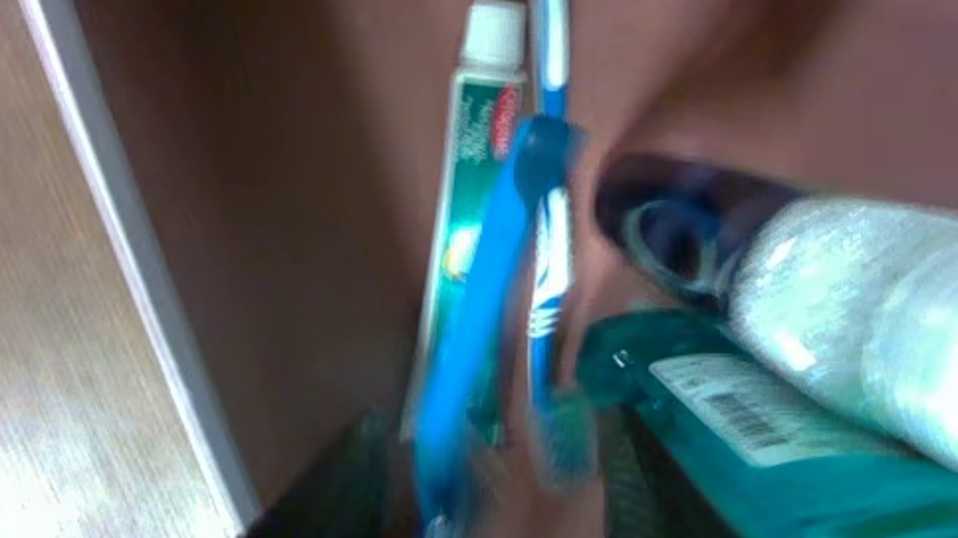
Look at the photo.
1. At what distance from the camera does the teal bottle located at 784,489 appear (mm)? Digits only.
129
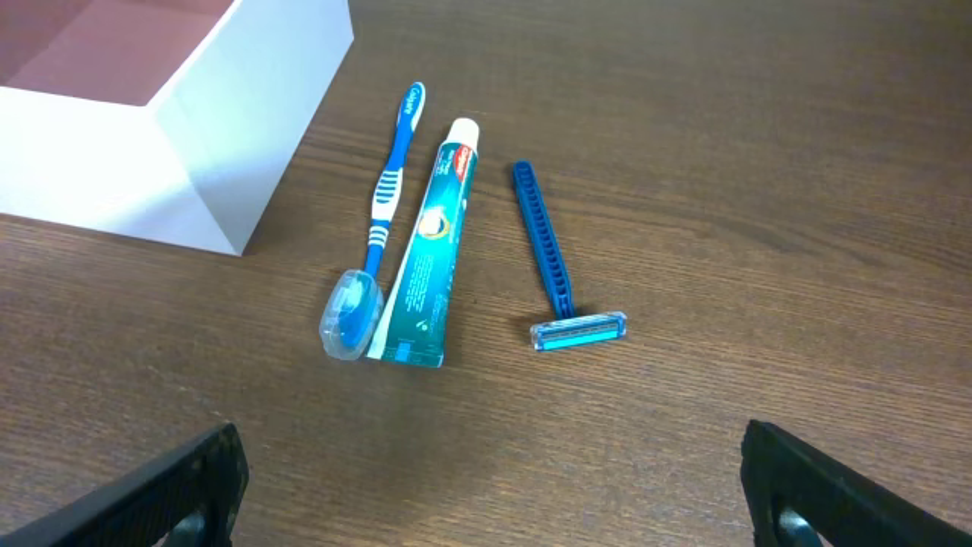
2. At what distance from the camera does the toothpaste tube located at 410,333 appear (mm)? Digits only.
220
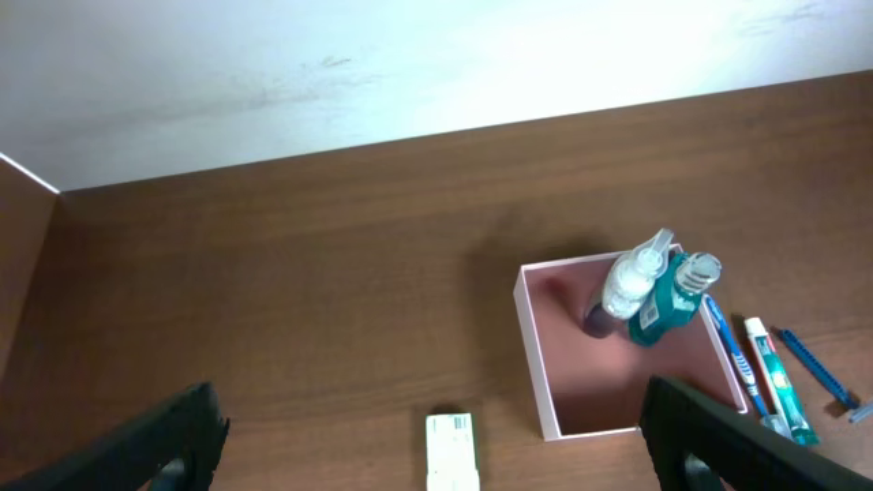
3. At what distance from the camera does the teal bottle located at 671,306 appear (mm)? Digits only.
452
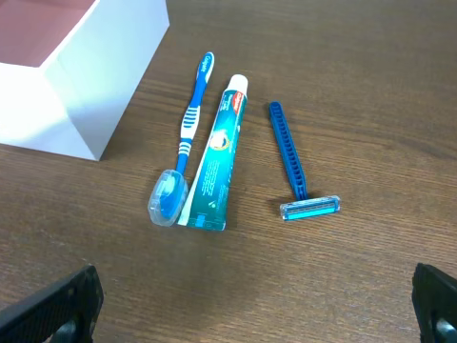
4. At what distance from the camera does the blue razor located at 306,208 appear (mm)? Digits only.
219
